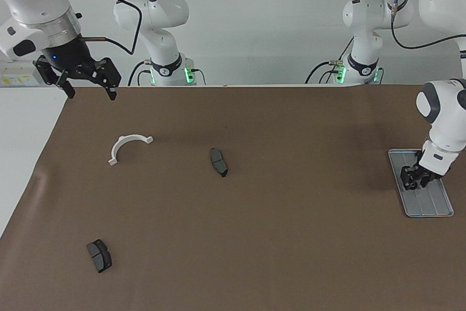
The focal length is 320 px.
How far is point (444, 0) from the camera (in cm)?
73.7
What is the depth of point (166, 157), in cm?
104.7
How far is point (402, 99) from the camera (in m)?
1.21
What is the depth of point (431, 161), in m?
0.78
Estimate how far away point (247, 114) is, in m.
1.17
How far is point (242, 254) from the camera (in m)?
0.86
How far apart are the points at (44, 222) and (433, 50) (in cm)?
206.7
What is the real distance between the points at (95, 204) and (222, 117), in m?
0.49
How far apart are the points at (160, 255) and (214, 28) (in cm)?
128.4
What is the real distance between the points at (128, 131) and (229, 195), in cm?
43.7
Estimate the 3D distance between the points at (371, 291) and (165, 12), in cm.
106.1
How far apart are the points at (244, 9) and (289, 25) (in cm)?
26.0
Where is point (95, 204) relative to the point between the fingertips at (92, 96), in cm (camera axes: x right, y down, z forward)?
-11.7, 28.2, 22.8
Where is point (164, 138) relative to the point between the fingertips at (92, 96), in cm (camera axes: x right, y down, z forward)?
3.8, 8.4, 37.7
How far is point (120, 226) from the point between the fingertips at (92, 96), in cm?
38.8
